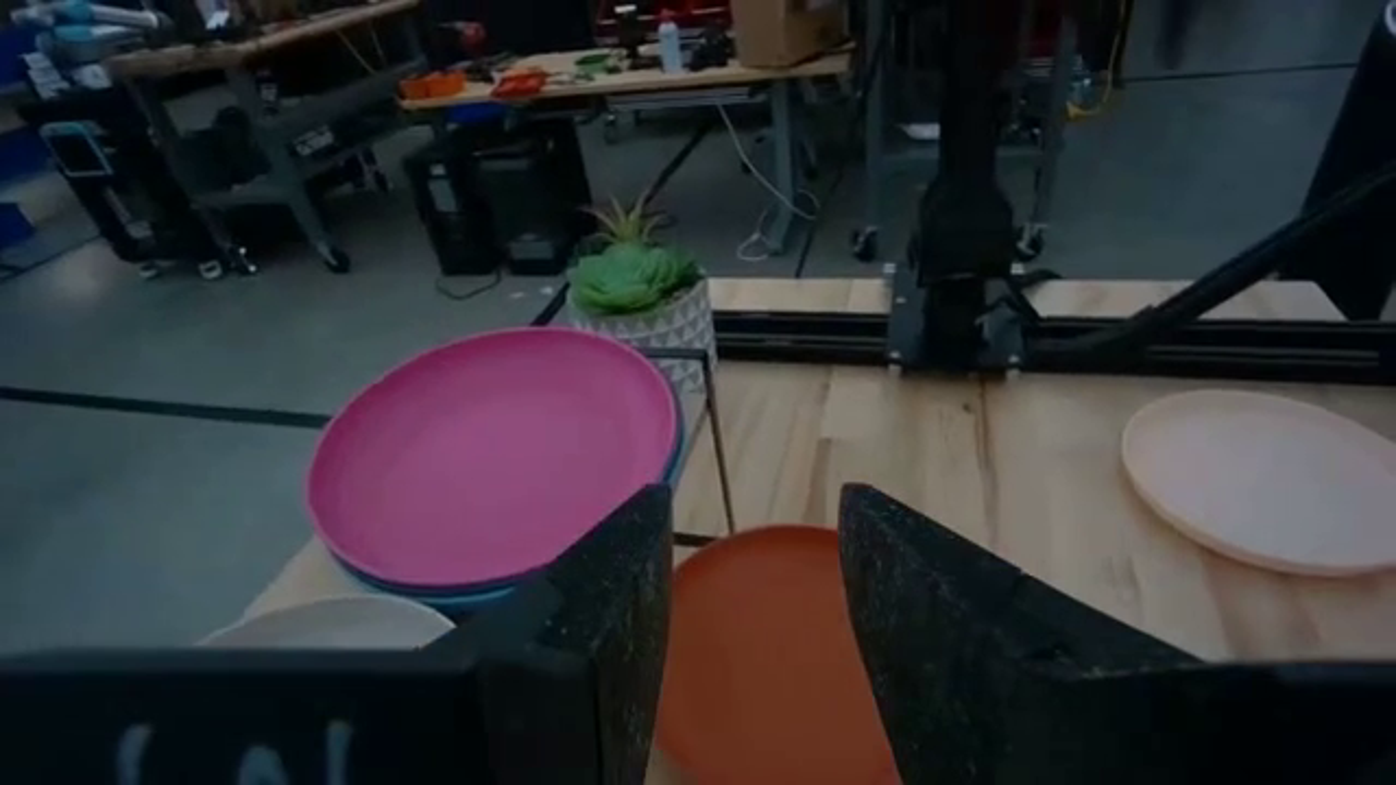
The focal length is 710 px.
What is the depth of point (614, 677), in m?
0.064
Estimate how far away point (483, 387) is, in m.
0.429
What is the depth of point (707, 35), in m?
2.981
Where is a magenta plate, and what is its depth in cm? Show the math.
Position in the image: (491, 454)
Edge pixels: (323, 539), (659, 371)
Span in the image = sqrt((659 - 323)^2 + (539 - 371)^2) = 376 px
True span: about 19.0 cm
Distance = focal length * true span / span in the image = 710 * 19.0 / 376 = 35.9 cm
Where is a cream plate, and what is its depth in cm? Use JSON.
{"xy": [1266, 476], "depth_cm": 53.2}
